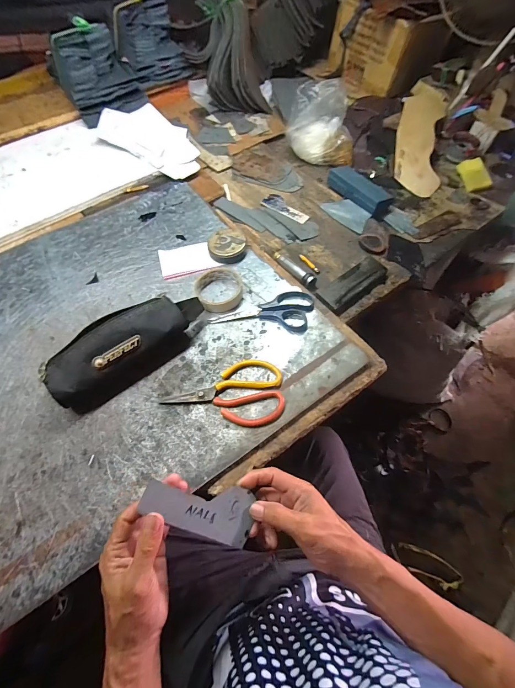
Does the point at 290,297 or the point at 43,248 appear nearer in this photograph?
the point at 290,297

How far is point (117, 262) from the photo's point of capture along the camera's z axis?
636mm

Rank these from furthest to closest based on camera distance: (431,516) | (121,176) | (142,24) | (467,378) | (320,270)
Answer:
1. (467,378)
2. (431,516)
3. (142,24)
4. (121,176)
5. (320,270)

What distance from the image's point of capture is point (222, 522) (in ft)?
1.121

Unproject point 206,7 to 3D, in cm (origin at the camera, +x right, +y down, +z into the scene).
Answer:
(-13.9, -91.4, 86.2)

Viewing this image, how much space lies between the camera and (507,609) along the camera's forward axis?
1.060 m

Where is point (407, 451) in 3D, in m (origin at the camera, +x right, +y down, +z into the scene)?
(0.601, 0.433, 1.272)

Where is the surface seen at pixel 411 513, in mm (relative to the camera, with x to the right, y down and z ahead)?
(582, 640, 1197)

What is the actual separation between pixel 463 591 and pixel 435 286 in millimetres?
1051

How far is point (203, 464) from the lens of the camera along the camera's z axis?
0.427 m

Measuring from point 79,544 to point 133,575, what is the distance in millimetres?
150

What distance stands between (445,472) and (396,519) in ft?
0.905

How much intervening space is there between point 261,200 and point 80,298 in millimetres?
457

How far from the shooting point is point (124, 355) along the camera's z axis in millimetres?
462

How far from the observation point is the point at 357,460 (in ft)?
4.221

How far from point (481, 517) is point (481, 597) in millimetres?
253

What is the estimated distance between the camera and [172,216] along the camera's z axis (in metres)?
0.700

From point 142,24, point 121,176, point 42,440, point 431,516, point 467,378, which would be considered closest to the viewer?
point 42,440

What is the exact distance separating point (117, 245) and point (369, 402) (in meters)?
1.101

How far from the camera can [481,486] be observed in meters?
1.223

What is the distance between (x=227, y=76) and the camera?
33.74 inches

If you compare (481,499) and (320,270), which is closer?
(320,270)

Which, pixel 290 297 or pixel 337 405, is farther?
pixel 290 297
